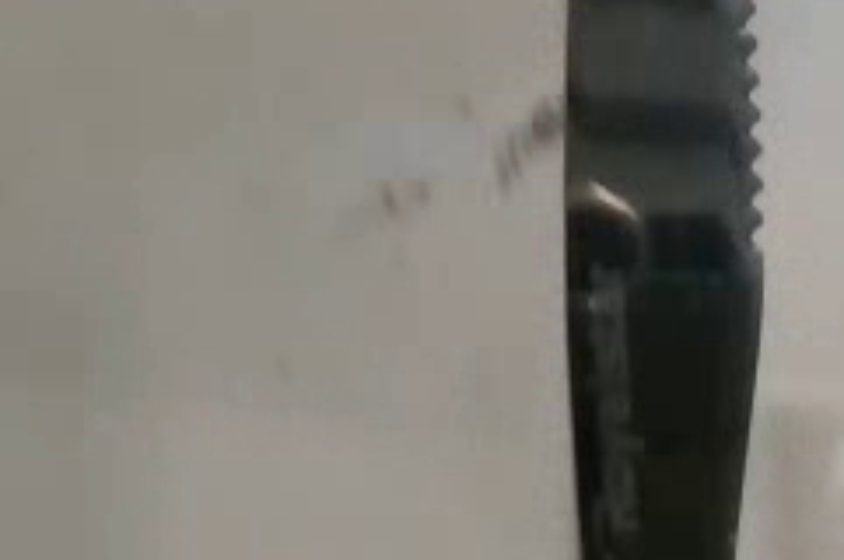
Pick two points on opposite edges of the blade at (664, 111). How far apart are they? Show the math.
True span: about 1.4 cm
Opposite edges: (569, 111), (754, 111)
Apparent span = 754 - 569 = 185 px
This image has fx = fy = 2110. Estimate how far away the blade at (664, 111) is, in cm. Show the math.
Distance from the camera = focal length * true span / apparent span = 2110 * 1.4 / 185 = 16.0 cm
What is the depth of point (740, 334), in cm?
16.8
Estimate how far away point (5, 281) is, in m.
0.371
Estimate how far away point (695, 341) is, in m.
0.168
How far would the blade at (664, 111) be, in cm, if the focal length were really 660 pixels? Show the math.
Distance from the camera = focal length * true span / apparent span = 660 * 1.4 / 185 = 5.0 cm
